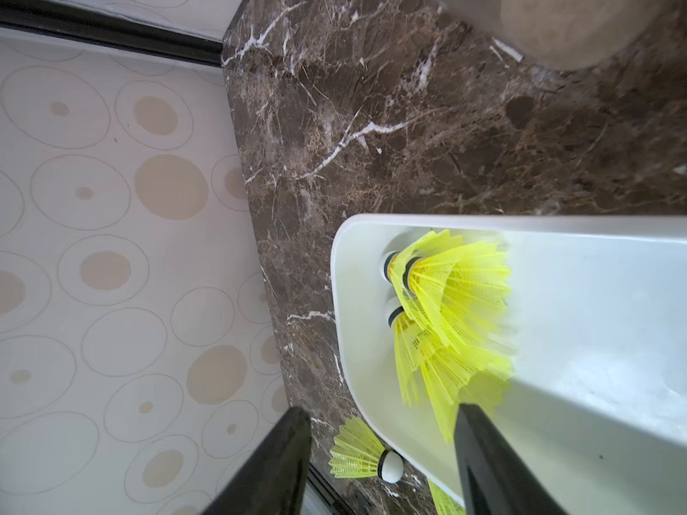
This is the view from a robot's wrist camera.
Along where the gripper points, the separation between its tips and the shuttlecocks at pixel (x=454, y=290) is 0.108 m.
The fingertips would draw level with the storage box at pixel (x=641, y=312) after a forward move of 0.056 m.
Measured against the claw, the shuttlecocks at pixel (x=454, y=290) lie right.
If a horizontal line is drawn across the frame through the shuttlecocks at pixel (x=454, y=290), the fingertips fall below it.
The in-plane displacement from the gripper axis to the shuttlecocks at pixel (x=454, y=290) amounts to 0.048 m right and 0.022 m down.
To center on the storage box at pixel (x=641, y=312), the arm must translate right.
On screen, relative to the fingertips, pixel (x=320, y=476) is lower.
